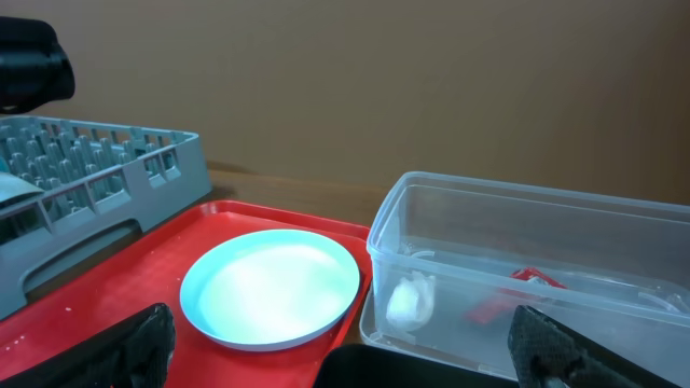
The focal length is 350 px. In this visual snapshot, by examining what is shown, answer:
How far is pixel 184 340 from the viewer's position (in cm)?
31.9

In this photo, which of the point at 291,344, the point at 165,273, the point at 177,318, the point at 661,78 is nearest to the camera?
the point at 291,344

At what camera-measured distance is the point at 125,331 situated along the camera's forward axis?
0.245ft

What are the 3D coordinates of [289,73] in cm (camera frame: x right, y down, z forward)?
(-8.9, -20.3, 59.7)

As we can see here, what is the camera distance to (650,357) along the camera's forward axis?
22.0 centimetres

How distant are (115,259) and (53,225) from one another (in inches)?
2.92

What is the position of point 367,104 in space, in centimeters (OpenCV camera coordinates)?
(4.2, -14.7, 58.1)

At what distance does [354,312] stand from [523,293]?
16.1cm

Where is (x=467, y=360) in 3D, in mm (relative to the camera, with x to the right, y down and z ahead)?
(103, 138, 286)

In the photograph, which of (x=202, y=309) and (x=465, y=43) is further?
(x=465, y=43)

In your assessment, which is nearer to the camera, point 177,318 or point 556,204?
point 177,318

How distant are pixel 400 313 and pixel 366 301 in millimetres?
53

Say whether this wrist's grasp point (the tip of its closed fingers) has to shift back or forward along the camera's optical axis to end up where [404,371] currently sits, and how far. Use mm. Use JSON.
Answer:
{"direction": "forward", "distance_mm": 160}

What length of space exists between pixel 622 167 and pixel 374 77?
395 millimetres

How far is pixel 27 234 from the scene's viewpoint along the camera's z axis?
1.203ft

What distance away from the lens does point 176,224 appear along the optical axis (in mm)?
493

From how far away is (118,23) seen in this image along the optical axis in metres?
0.650

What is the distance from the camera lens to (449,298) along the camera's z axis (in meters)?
0.263

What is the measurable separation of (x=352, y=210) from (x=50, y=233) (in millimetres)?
380

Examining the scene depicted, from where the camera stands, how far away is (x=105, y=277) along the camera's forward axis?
396 millimetres

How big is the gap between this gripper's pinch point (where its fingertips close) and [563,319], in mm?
209

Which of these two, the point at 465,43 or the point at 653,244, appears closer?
the point at 653,244

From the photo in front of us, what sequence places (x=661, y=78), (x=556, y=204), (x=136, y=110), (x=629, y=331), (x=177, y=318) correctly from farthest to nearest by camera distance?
(x=136, y=110), (x=661, y=78), (x=556, y=204), (x=177, y=318), (x=629, y=331)

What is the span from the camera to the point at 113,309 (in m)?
0.354

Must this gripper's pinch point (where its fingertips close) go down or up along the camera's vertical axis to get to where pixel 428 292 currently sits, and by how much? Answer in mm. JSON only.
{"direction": "down", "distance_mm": 44}

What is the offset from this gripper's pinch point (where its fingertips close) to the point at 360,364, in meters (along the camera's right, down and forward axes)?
(0.014, 0.095, 0.167)

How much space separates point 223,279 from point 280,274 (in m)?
0.064
